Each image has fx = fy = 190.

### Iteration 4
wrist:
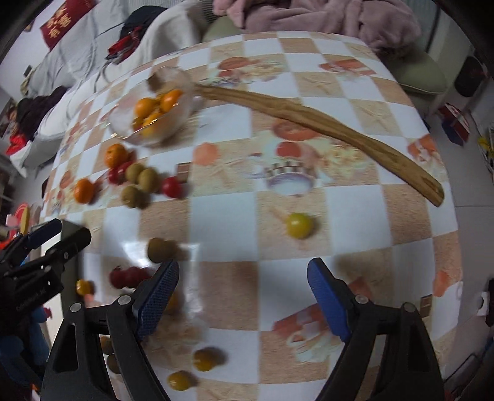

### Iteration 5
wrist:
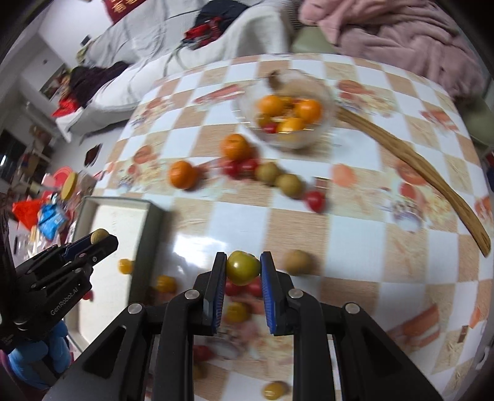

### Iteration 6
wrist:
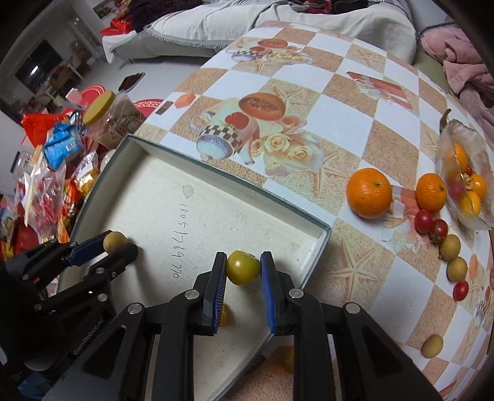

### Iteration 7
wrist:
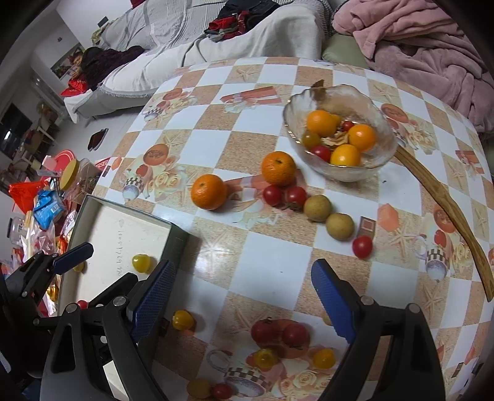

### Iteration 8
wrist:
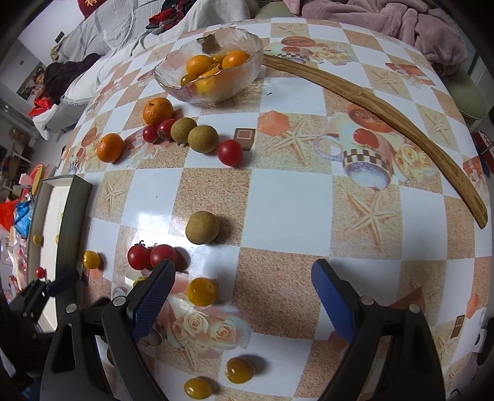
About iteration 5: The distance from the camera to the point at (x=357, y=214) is 0.176 metres.
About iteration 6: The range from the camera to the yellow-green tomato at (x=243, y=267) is 0.112 metres.
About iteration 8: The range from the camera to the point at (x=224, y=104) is 0.183 metres.
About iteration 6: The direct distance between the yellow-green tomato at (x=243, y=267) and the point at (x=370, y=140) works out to 0.170 metres.
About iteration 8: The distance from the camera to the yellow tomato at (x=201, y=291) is 0.121 metres.
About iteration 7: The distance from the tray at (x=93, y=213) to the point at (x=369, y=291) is 0.416 metres.
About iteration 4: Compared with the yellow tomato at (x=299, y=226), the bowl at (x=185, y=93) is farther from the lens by 0.029 metres.
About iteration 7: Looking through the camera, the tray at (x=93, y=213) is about 0.263 metres away.
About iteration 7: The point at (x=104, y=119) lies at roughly 1.645 metres from the camera.
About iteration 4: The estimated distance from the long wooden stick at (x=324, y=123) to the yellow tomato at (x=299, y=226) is 0.119 metres.
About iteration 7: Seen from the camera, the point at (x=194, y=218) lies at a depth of 0.214 metres.
